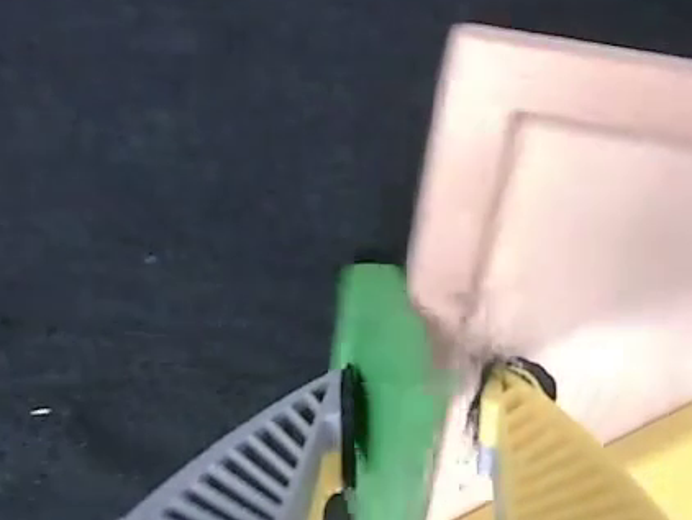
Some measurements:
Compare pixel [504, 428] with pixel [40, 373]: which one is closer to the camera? pixel [504, 428]
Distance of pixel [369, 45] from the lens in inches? 4.3 inches
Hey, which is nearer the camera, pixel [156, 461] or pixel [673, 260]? pixel [673, 260]
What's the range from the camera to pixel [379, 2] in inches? 4.2 inches
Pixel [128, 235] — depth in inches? 5.1 inches
